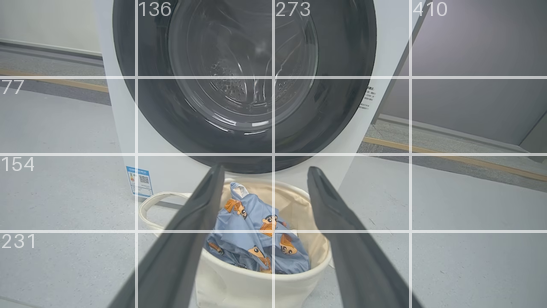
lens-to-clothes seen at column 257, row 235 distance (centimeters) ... 41.3
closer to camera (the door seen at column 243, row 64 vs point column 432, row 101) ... door seen at column 243, row 64
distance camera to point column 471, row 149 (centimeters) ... 127.2
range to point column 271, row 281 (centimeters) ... 35.0
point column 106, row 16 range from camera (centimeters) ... 39.6
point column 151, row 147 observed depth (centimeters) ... 55.3
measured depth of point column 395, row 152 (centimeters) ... 124.8
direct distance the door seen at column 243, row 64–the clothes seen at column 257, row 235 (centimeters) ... 36.3
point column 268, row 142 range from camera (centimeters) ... 49.6
